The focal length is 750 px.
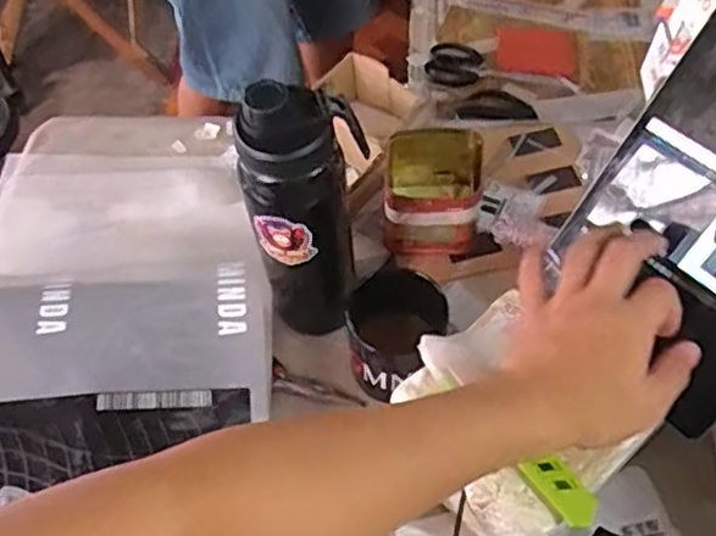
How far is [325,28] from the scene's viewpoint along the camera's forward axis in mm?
1445

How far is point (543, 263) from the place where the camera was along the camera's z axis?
20.02 inches

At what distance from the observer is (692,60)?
1.661 feet

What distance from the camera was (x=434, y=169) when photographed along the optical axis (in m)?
0.754

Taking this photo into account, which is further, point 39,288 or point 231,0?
point 231,0

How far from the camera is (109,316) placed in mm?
623

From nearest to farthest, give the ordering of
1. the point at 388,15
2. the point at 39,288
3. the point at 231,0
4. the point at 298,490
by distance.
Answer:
the point at 298,490
the point at 39,288
the point at 231,0
the point at 388,15

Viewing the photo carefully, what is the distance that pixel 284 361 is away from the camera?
26.42 inches

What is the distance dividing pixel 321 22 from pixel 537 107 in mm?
706

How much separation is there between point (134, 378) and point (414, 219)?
28.0 cm

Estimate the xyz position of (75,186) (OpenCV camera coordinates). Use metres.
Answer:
(-0.302, -0.087, 0.786)

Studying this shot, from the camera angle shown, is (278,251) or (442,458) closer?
(442,458)

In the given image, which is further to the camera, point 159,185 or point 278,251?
point 159,185

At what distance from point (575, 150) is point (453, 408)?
1.514ft

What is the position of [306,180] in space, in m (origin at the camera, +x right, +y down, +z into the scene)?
(-0.035, -0.060, 0.512)

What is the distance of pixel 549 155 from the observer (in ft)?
2.618

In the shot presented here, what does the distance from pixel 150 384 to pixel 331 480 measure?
0.264 m

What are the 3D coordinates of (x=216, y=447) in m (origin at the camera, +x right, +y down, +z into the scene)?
(-0.069, 0.088, 0.362)

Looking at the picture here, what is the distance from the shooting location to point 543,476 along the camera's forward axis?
0.489 meters

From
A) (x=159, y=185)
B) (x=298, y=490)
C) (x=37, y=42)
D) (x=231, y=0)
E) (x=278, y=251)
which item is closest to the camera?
(x=298, y=490)

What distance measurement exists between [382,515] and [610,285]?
199 mm

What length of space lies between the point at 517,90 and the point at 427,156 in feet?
0.719

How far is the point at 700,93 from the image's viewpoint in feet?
1.662
